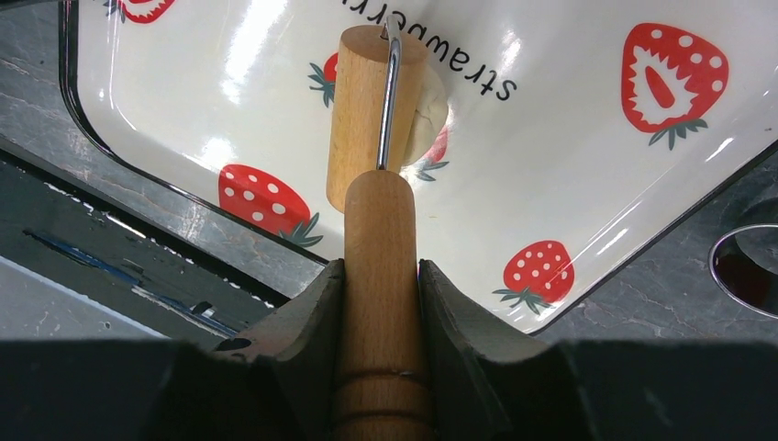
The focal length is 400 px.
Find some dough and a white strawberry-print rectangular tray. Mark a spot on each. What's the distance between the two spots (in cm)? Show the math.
Dough: pixel (430, 117), depth ≈ 19.6 cm
White strawberry-print rectangular tray: pixel (614, 110), depth ≈ 20.8 cm
Offset in the image plane ≈ 9.9 cm
Depth offset = 20.8 - 19.6 = 1.2 cm
Distance = √(offset in the image plane² + depth offset²) = √(9.9² + 1.2²) = 10.0 cm
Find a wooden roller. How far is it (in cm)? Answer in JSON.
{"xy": [382, 403], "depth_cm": 9.4}
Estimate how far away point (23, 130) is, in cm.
27.7
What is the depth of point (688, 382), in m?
0.032
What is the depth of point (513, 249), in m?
0.270
